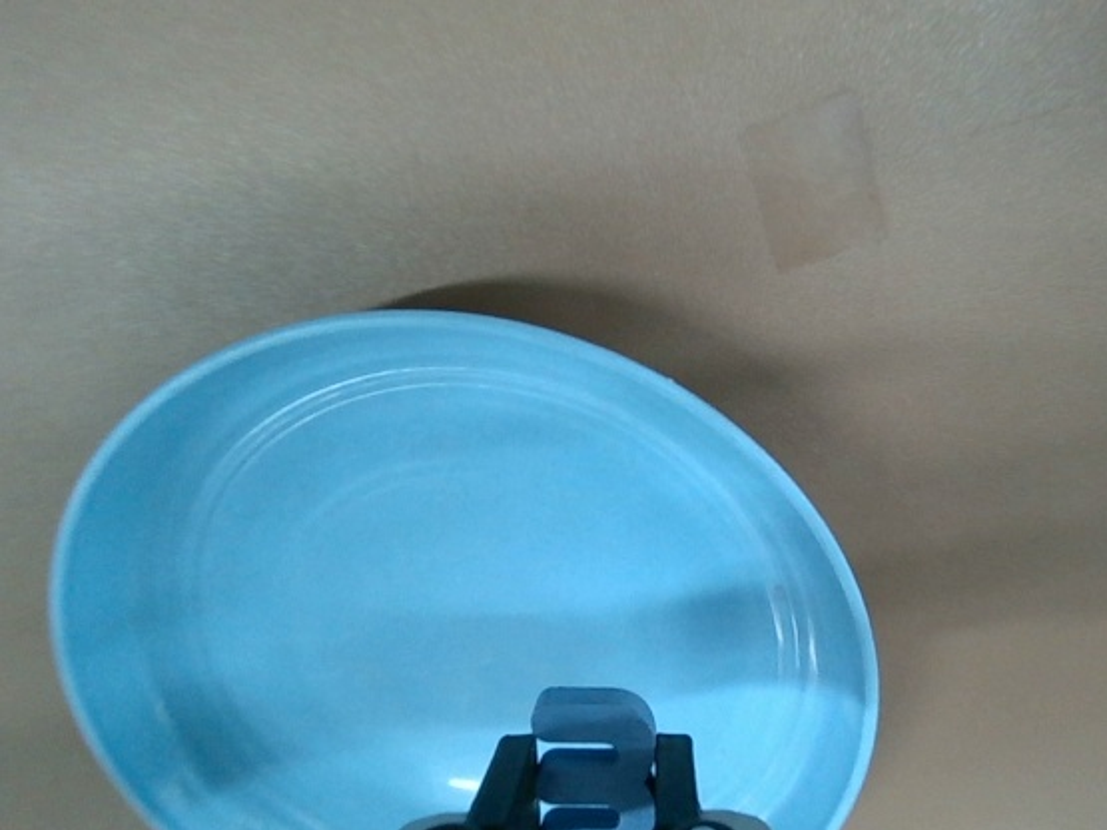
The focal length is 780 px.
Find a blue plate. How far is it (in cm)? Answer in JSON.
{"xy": [379, 527], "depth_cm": 19.0}
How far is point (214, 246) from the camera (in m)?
0.17
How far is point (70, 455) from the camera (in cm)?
19.2
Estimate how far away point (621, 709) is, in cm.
14.6
